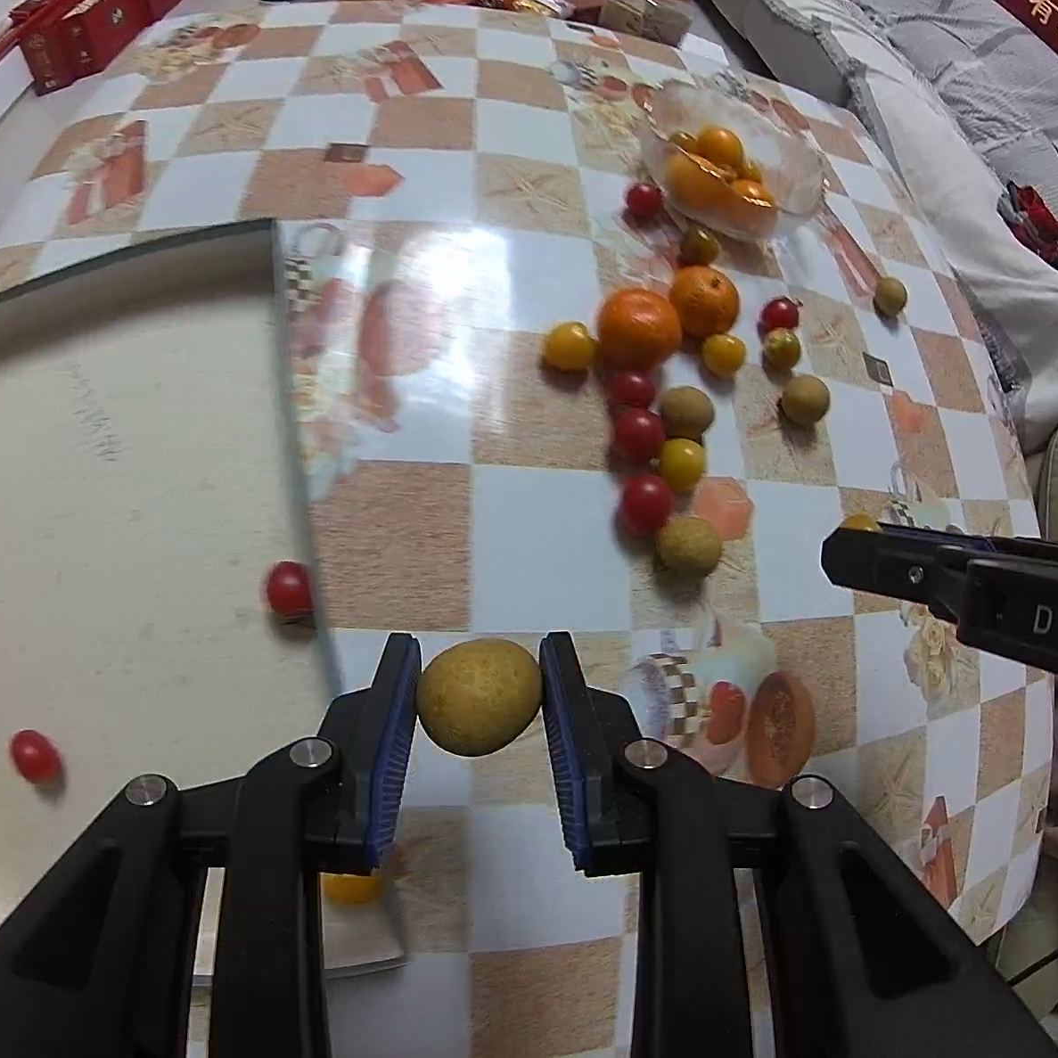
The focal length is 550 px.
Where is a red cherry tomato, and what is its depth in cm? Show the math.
Location: (645, 504)
Endpoints: (646, 474), (646, 533)
Span in pixels = 533 − 474 = 59 px
Actual span ≈ 2.3 cm
Distance = focal length × actual span / span in pixels = 550 × 2.3 / 59 = 21.4 cm
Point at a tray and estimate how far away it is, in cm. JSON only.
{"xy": [96, 496], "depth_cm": 18.6}
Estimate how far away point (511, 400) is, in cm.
22.9
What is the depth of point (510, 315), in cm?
24.2
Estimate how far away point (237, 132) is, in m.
0.262
